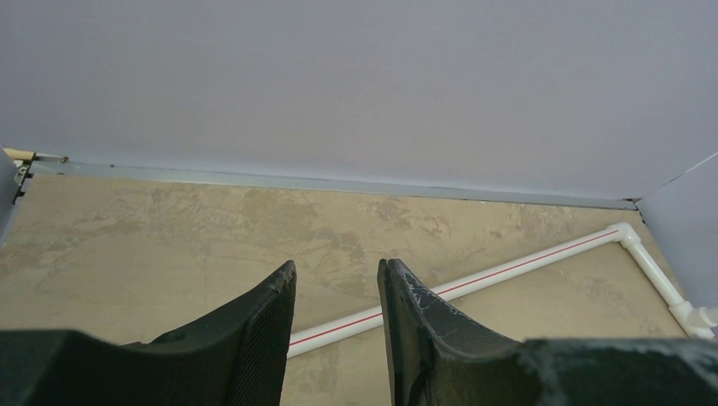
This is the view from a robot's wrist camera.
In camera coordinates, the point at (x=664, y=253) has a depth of 0.79 metres.
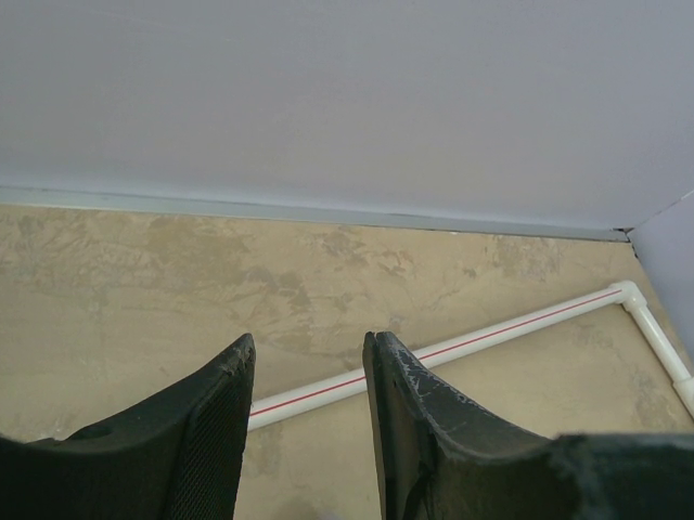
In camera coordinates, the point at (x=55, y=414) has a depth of 0.40 metres.
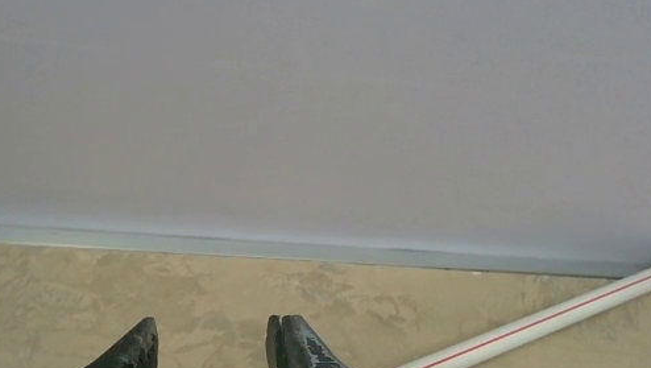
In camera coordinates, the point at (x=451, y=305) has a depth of 0.63 metres.
